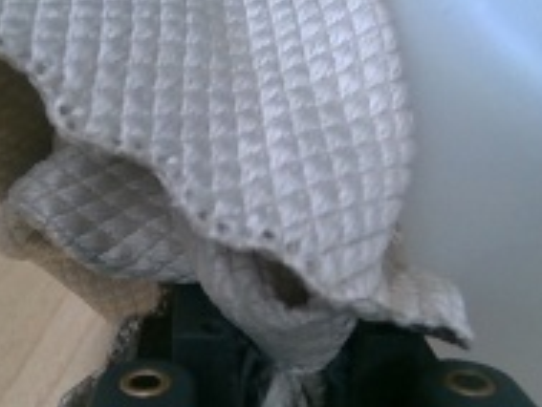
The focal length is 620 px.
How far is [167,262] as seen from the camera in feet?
0.292

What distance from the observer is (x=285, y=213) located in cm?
7.4

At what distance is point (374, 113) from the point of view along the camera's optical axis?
0.266ft

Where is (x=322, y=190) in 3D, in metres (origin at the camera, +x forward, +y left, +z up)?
(0.076, -0.006, 0.001)

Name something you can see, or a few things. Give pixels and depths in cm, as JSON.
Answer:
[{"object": "bunched cloth", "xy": [230, 133], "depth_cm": 7.7}]

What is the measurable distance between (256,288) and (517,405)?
1.27 inches

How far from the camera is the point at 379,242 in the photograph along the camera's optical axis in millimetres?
79

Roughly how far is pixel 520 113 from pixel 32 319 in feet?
0.471

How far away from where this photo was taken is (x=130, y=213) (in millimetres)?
90

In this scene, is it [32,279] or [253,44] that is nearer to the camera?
[253,44]

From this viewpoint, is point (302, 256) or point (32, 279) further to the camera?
point (32, 279)

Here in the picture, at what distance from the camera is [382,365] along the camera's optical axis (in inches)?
3.15

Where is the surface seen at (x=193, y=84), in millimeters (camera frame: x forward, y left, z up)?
(79, 10, 15)

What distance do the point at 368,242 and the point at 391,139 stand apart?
1.3 cm

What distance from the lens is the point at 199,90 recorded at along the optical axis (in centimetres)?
7.9

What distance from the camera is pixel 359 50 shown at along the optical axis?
3.32 inches

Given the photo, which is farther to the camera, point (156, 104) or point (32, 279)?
point (32, 279)
